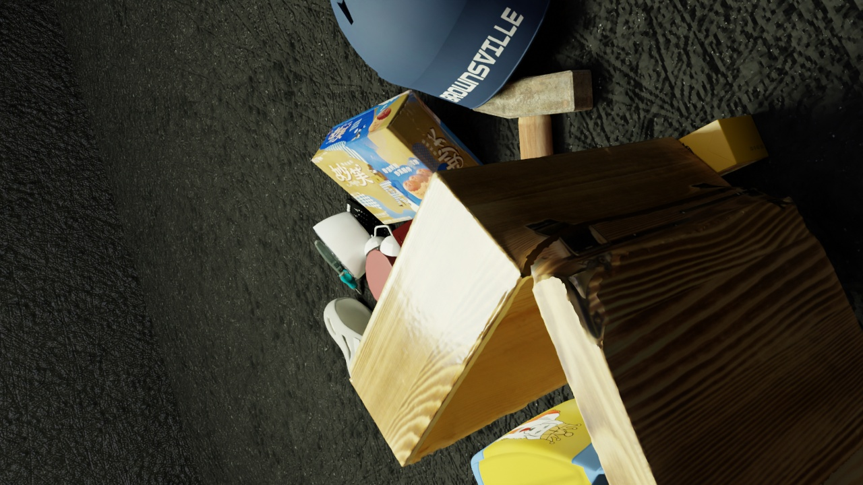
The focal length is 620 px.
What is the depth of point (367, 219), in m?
1.06
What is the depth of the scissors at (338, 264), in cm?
108.3
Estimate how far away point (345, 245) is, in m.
1.01
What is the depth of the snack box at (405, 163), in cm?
84.7
